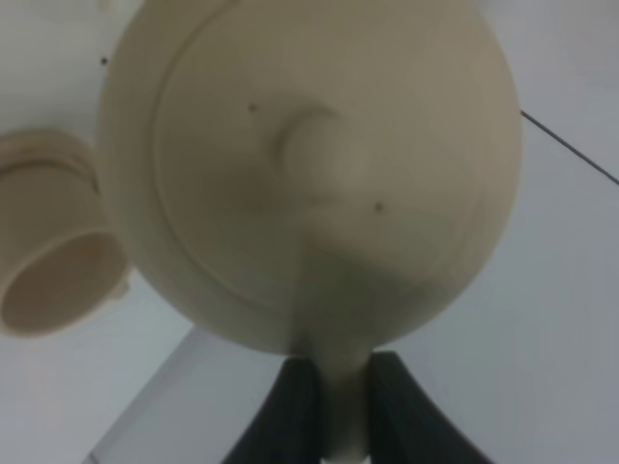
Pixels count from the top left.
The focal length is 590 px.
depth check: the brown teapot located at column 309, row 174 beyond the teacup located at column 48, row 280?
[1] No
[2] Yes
[1] No
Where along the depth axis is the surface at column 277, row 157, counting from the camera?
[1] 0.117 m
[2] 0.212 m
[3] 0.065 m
[1] 0.117 m
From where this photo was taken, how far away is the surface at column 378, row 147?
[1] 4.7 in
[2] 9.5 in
[1] 4.7 in
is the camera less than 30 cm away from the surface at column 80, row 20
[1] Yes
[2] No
[1] Yes
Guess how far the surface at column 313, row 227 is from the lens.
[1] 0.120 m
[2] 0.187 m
[1] 0.120 m
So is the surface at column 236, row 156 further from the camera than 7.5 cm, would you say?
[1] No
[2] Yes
[2] Yes
